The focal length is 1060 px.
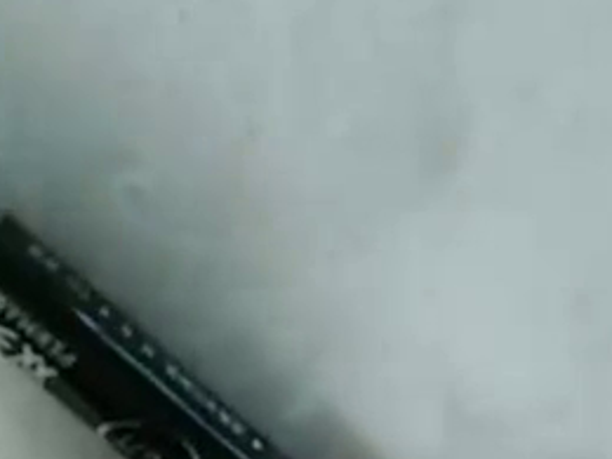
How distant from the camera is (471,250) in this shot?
0.128 metres

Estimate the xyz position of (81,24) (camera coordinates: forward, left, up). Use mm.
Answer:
(121, 25, 23)

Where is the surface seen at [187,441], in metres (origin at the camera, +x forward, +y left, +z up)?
(0.128, 0.015, -0.026)

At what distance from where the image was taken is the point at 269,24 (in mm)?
121

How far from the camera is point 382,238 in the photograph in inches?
5.05

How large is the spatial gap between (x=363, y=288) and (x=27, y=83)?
0.046 m

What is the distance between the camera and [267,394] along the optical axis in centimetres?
13.5

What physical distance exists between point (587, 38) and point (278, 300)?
4.6 cm

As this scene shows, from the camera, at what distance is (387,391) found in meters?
0.134

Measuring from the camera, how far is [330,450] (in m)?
0.137

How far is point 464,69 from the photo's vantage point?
0.122 m

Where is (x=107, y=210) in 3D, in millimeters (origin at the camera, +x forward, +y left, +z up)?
(128, 24, 2)

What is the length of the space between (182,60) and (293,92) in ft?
0.043

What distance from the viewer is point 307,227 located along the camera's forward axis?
0.420 ft

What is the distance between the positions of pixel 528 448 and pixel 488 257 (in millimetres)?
27

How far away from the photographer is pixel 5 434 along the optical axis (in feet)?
0.461
